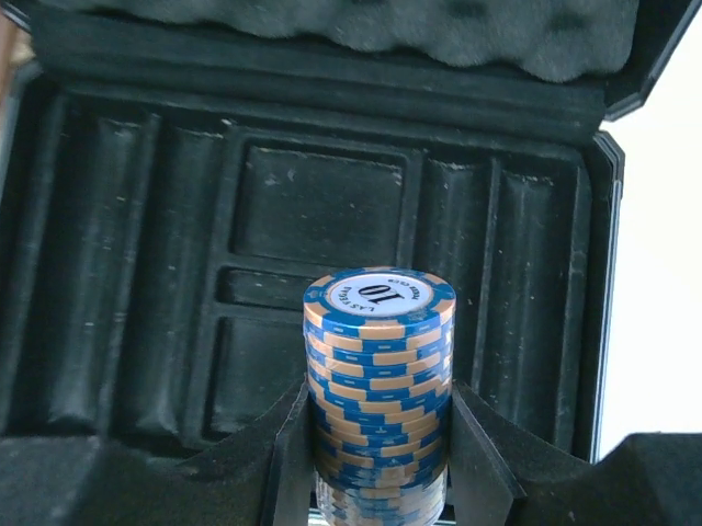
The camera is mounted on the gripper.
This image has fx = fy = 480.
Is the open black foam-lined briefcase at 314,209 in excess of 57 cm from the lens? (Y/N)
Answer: N
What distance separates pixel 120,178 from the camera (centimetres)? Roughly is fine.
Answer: approximately 28 cm
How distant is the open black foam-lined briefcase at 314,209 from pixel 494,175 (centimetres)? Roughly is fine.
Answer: approximately 11 cm
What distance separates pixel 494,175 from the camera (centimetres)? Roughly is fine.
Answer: approximately 27 cm
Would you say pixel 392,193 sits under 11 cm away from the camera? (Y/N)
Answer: N
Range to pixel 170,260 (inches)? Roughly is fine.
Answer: approximately 11 in
